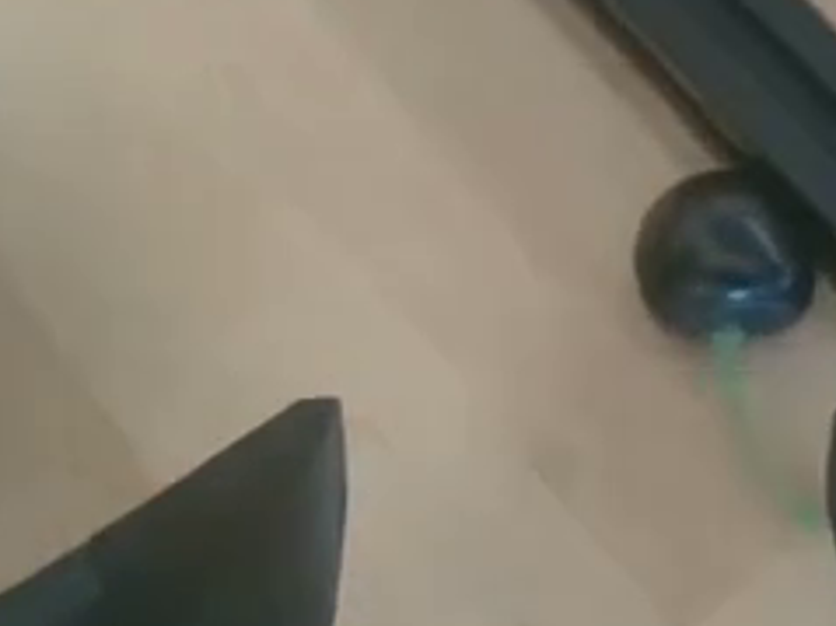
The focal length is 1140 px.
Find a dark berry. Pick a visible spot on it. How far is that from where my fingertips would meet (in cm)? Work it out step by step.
Where the fingertips would meet: at (587, 492), depth ~ 10.9 cm
Dark berry: at (722, 257), depth ~ 15.7 cm
Ahead = object depth - fingertip depth = 15.7 - 10.9 = 4.8 cm
Right of the fingertips ~ 2.3 cm
Down from the fingertips ~ -2.4 cm
Total distance = sqrt(ahead**2 + right**2 + down**2) = sqrt(4.8**2 + 2.3**2 + (-2.4)**2) = 5.8 cm
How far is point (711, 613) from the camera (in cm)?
15.8
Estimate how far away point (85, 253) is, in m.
0.180
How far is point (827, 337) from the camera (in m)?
0.161
